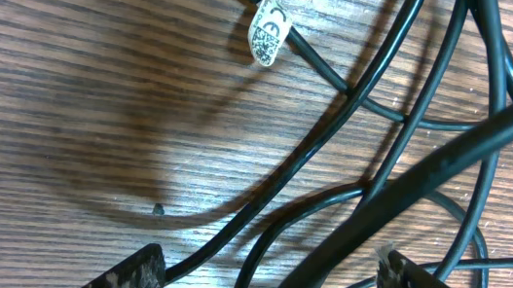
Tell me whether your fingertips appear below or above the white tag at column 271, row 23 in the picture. Below
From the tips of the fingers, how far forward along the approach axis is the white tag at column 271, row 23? 1.9 cm
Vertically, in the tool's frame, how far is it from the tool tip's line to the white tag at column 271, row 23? Up: 6.6 cm
